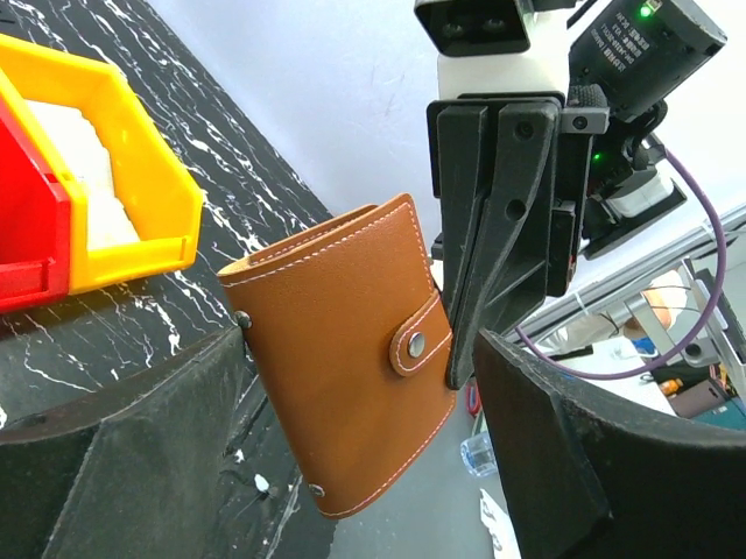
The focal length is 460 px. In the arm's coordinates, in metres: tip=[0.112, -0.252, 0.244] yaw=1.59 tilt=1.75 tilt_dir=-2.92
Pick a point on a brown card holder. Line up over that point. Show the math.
Brown card holder: pixel (347, 334)
Going straight down, the gripper lands at: (346, 347)
Offset right in the image ≈ -0.001 m
Offset up in the image ≈ 0.003 m
Image right, in the arm's axes = (cos(yaw), sin(yaw)) = (cos(1.59), sin(1.59)) = (-0.019, 1.000)
Image up, in the arm's axes = (-sin(yaw), cos(yaw)) = (-1.000, -0.019)
Move = offset right × image right + offset up × image up = -0.001 × (-0.019, 1.000) + 0.003 × (-1.000, -0.019) = (-0.003, -0.001) m
Target = tip + move = (0.112, -0.252) + (-0.003, -0.001) = (0.109, -0.253) m
Distance to move = √((-0.003)² + (-0.001)²) = 0.003 m
Already lined up (within 0.02 m)? 0.003 < 0.02, so yes
